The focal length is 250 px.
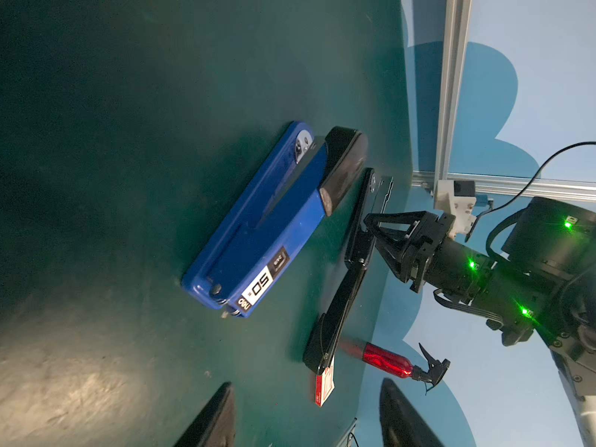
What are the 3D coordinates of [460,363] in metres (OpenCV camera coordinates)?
(0.415, 0.333, 0.596)

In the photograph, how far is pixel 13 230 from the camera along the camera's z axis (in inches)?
3.30

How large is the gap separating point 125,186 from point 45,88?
3.5 cm

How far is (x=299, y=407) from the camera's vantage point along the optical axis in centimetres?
30.7

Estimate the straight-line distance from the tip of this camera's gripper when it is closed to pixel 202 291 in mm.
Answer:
80

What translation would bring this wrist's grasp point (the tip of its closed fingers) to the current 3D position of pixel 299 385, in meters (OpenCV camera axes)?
(-0.001, 0.129, 0.206)

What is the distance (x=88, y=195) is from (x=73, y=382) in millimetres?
72

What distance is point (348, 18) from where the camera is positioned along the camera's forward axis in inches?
9.91

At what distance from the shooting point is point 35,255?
89mm

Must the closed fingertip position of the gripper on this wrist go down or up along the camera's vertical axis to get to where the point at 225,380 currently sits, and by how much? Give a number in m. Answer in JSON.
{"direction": "down", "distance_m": 0.050}

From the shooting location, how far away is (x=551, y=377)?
1.729 feet

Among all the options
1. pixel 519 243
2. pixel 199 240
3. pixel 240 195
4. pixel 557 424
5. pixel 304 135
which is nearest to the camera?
pixel 199 240

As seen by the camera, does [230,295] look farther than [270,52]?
No

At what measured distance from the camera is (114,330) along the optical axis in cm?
11.2

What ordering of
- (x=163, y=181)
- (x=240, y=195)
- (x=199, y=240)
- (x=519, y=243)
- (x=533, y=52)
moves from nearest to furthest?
(x=163, y=181) < (x=199, y=240) < (x=240, y=195) < (x=519, y=243) < (x=533, y=52)

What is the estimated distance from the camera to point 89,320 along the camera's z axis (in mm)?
104

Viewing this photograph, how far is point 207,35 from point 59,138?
8.1cm

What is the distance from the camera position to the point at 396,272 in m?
0.30

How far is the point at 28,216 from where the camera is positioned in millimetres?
87

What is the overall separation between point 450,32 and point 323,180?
0.35 meters

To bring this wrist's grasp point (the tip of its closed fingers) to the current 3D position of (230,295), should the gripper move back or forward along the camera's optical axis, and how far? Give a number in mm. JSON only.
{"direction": "forward", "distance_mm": 39}

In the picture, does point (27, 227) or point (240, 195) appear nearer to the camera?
point (27, 227)

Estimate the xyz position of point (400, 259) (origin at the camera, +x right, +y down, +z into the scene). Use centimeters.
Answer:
(11.5, 3.9, 27.2)

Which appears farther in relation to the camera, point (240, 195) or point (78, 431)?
point (240, 195)

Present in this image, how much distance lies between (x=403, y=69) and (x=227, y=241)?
465 millimetres

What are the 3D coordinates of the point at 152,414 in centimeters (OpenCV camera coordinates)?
(-8.0, 9.8, 13.3)

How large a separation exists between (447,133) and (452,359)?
1.682ft
